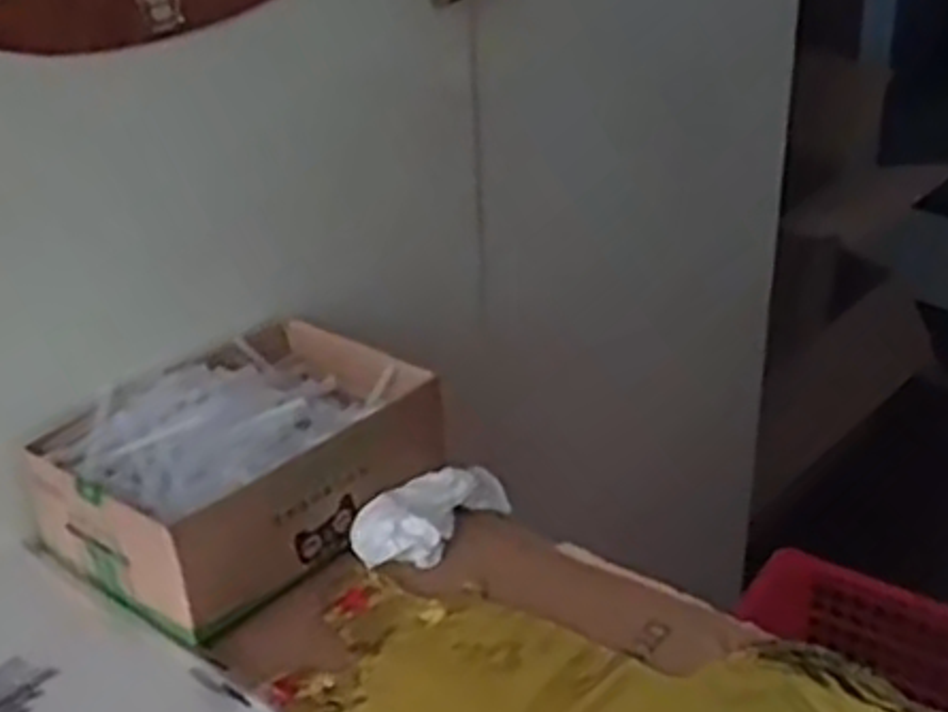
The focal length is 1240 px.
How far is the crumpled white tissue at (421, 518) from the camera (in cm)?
67.0
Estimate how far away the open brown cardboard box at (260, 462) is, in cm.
65.3
